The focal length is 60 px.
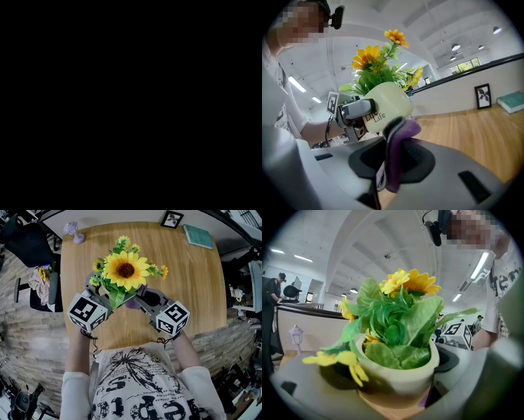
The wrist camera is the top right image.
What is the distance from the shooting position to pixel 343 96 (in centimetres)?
14.6

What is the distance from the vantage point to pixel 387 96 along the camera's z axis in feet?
0.348

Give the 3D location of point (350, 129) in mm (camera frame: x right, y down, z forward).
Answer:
(-109, 63, 140)

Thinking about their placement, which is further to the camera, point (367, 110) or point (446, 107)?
point (446, 107)

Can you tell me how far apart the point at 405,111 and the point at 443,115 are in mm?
481

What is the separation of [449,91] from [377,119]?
0.510m

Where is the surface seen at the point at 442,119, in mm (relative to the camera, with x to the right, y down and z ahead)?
(352, 102, 384)

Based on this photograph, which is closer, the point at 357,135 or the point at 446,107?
the point at 357,135

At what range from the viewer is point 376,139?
8.6 cm

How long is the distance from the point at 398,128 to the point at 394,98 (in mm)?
48

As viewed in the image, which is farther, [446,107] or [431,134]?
[446,107]

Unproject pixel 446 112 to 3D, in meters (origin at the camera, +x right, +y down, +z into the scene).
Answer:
(0.426, 0.060, 0.419)

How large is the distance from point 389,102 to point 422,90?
0.488 metres

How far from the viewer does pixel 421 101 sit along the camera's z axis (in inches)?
21.46

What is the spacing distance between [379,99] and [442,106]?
1.721 ft

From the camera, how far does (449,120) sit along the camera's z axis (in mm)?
330

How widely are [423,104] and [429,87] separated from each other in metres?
0.163

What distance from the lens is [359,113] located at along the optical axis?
0.101 m

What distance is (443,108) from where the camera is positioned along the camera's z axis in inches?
16.96

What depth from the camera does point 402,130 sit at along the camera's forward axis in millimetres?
88

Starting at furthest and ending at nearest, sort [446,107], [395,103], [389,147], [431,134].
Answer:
[446,107]
[431,134]
[395,103]
[389,147]

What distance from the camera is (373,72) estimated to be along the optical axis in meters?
0.127

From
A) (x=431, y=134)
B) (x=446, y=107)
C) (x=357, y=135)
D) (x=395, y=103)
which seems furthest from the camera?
(x=446, y=107)
